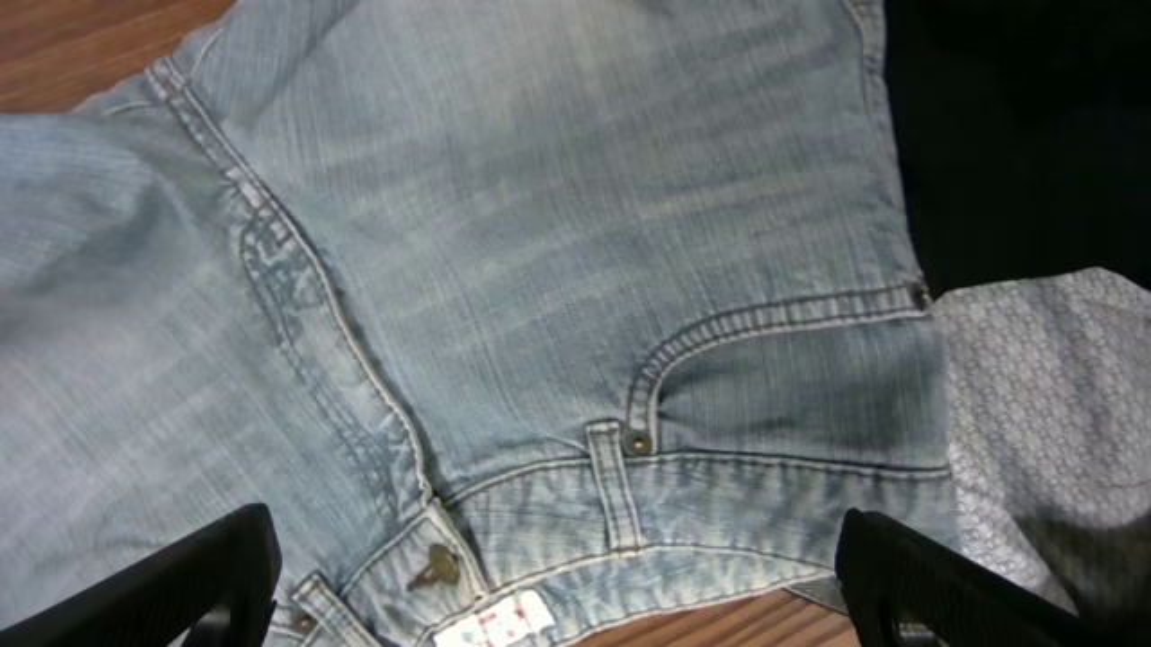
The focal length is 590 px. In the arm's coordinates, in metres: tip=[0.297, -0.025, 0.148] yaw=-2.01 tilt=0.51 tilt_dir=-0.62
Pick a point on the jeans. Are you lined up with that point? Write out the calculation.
Jeans: at (461, 272)
Going straight down, the gripper lands at: (536, 429)
Offset right in the image: about -0.033 m
Offset up in the image: about 0.067 m
Image right, in the arm's axes = (cos(yaw), sin(yaw)) = (cos(-2.01), sin(-2.01)) = (-0.425, -0.905)
Image up, in the arm's axes = (-sin(yaw), cos(yaw)) = (0.905, -0.425)
Move = offset right * image right + offset up * image up = -0.033 * (-0.425, -0.905) + 0.067 * (0.905, -0.425) = (0.075, 0.001) m
New position = tip + move = (0.297, -0.025) + (0.075, 0.001) = (0.372, -0.024) m
Distance to move = sqrt(0.075^2 + 0.001^2) = 0.075 m
Lined up (within 0.02 m)? 0.075 >= 0.02, so no
